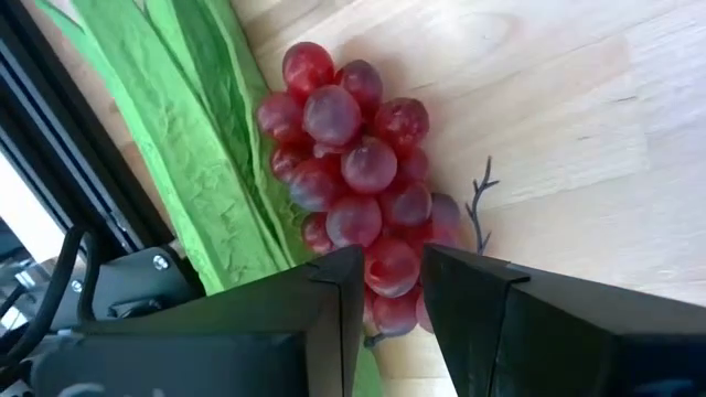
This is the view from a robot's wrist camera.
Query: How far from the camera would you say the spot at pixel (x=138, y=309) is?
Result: 20.8 cm
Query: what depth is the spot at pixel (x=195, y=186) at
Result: 14.5 cm
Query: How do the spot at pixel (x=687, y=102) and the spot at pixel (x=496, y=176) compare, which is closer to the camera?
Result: the spot at pixel (x=687, y=102)
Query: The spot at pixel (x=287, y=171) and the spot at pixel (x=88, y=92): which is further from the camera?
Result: the spot at pixel (x=88, y=92)
